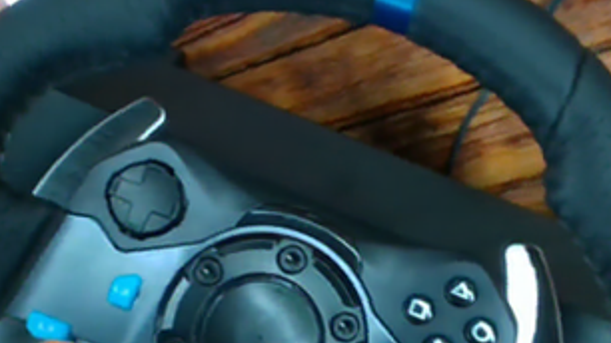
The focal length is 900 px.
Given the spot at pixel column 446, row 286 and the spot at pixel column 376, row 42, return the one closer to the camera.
The spot at pixel column 446, row 286.
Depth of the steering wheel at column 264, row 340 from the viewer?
0.29 m.
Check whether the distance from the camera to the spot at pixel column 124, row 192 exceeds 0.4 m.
No.
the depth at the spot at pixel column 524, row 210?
0.37 m.
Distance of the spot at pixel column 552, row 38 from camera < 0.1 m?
No.
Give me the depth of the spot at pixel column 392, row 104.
0.42 m.
